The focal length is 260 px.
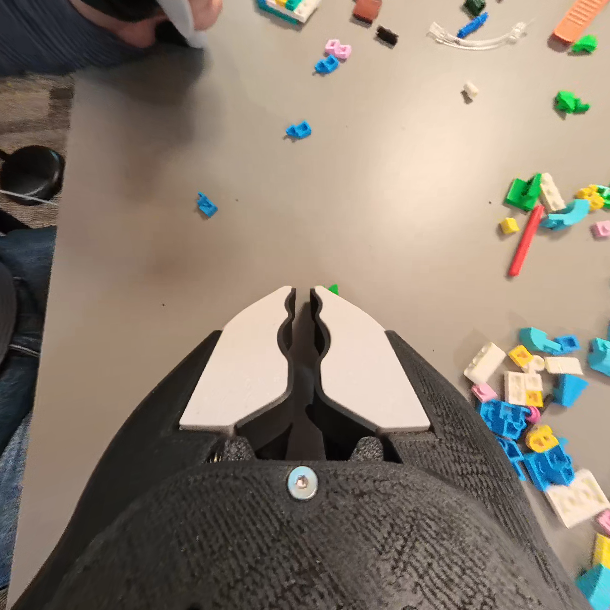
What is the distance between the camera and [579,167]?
16.1cm

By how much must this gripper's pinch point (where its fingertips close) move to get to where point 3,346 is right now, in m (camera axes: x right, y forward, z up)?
(-0.282, 0.095, -0.047)

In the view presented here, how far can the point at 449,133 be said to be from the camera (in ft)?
0.551

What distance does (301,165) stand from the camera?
0.167 metres

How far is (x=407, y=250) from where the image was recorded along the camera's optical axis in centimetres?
15.4

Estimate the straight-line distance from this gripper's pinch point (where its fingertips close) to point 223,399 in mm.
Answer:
84

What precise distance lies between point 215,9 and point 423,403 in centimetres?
24.3

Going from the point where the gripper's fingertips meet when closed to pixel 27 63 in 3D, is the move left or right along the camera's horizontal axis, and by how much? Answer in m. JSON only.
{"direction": "left", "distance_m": 0.203}

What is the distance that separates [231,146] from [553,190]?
201 mm

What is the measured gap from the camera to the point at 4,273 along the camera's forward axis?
271 millimetres

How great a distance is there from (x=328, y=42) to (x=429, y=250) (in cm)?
16.3

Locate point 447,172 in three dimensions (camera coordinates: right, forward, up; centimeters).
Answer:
(9.1, 16.3, 8.5)

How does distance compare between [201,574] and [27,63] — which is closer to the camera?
[201,574]

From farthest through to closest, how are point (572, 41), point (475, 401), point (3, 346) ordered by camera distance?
1. point (3, 346)
2. point (572, 41)
3. point (475, 401)

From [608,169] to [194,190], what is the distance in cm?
26.1

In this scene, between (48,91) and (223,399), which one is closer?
(223,399)

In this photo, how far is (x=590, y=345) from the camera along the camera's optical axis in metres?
0.141

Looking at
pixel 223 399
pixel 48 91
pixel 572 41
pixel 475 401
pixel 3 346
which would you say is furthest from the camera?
pixel 48 91

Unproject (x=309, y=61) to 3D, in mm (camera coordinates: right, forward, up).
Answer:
(3, 181, 173)

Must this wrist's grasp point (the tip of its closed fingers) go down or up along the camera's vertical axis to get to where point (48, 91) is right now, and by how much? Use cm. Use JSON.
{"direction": "up", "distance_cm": 87.8}

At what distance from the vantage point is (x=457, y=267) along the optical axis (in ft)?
0.497

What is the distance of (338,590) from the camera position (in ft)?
0.124

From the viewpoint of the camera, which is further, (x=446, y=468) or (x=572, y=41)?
(x=572, y=41)

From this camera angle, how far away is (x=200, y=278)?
0.509 feet

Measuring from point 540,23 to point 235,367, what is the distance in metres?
0.306

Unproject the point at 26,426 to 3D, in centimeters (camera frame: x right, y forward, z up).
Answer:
(-27.2, 25.0, -11.9)

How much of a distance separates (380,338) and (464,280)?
0.300ft
